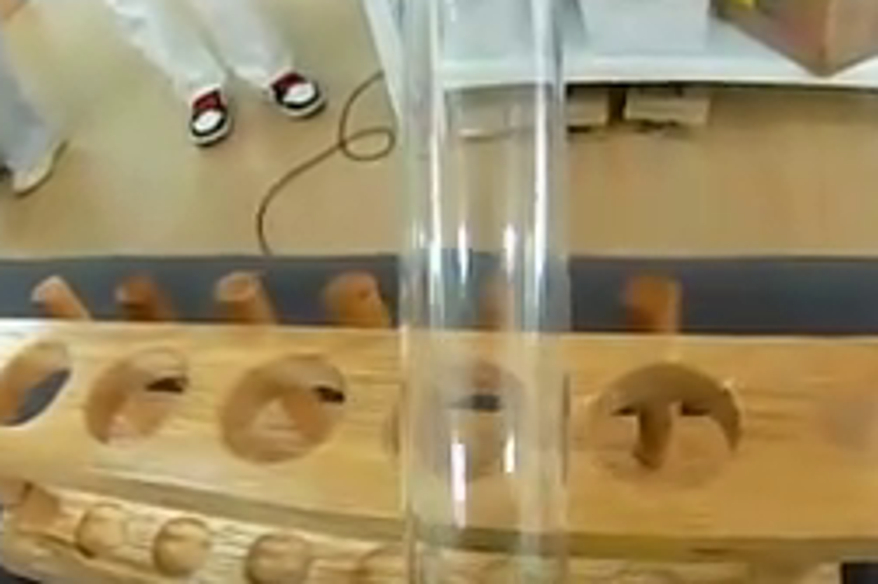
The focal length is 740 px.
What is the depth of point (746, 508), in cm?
9.2
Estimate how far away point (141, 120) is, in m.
1.885
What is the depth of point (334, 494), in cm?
10.3
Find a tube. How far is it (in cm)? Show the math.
Pixel: (480, 271)
Endpoints: (403, 500), (564, 499)
Size in pixels = sqrt((564 - 403)**2 + (500 - 499)**2) = 161 px
True size ~ 2.3 cm
Depth = focal length * true size / size in pixels = 740 * 2.3 / 161 = 10.6 cm
